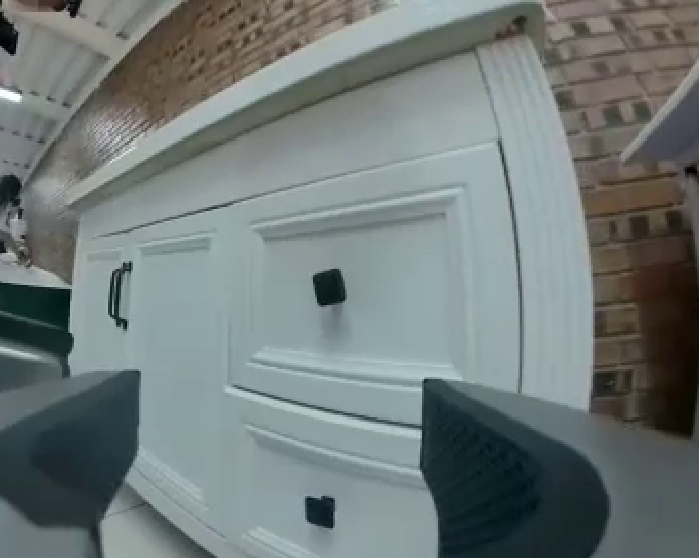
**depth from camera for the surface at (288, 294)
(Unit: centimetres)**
The depth is 29.8cm.

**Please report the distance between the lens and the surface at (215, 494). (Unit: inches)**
Somewhere near 13.2in.

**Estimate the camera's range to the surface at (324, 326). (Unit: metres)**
I'd say 0.279m.

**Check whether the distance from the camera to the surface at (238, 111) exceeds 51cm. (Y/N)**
N

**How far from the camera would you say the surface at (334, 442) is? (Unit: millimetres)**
The surface at (334, 442) sits about 263mm away.

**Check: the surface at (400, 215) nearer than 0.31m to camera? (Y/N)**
Y

